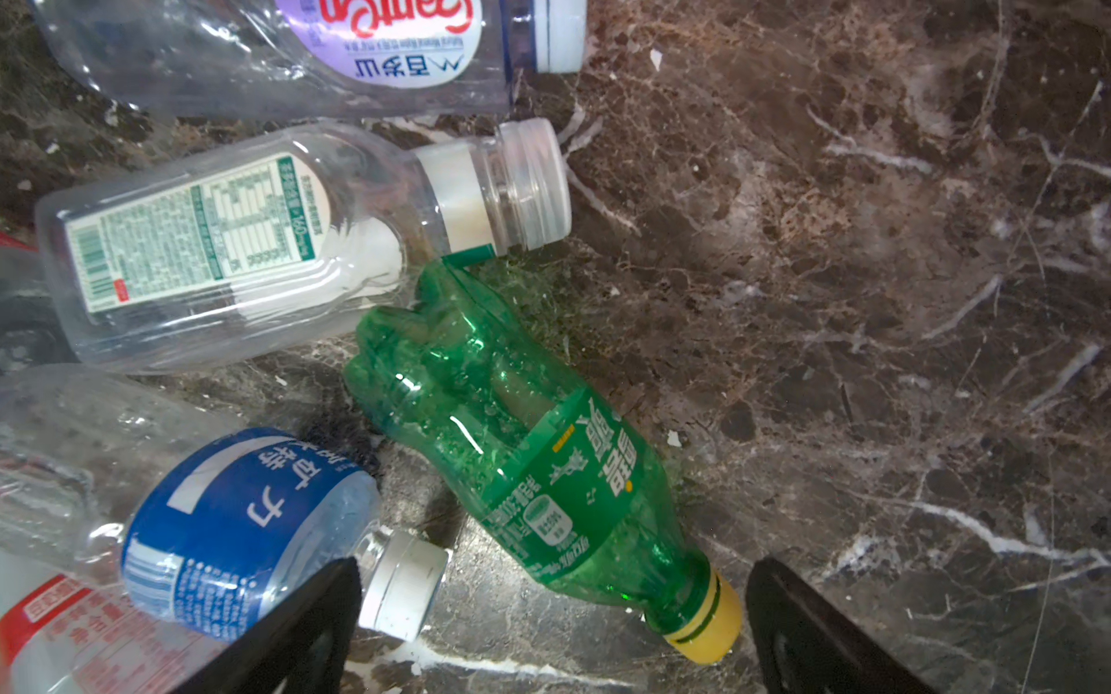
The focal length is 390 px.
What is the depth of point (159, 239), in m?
0.114
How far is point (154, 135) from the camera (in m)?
0.173
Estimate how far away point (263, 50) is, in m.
0.128
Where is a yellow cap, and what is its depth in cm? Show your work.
Pixel: (710, 624)
Edges: (687, 656), (734, 592)
Apparent size = sqrt((734 - 687)^2 + (656 - 592)^2) = 79 px
Real size: about 2.7 cm
Distance = focal length * real size / apparent size = 390 * 2.7 / 79 = 13.3 cm
